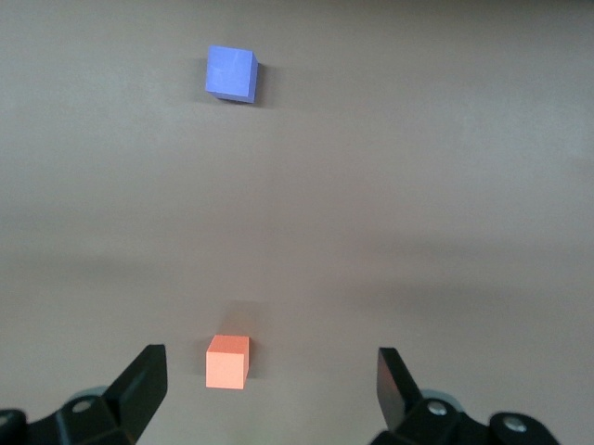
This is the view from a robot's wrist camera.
The camera sees the spot at (317, 70) at a depth of 54.3 cm.
Looking through the camera, the spot at (96, 272) is about 60.4 cm away.
Between the spot at (96, 272) and the spot at (54, 185), the distance is 15.5 cm.
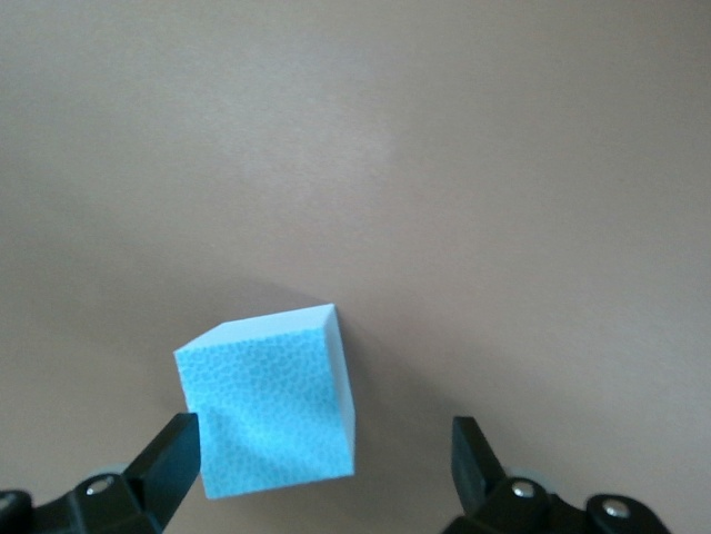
The camera sees the spot at (518, 239) at a depth of 22.4 cm.
Looking through the camera, the spot at (228, 417) is about 16.1 cm away.
Between the spot at (396, 42) and the spot at (240, 61), the distance is 7.9 cm.
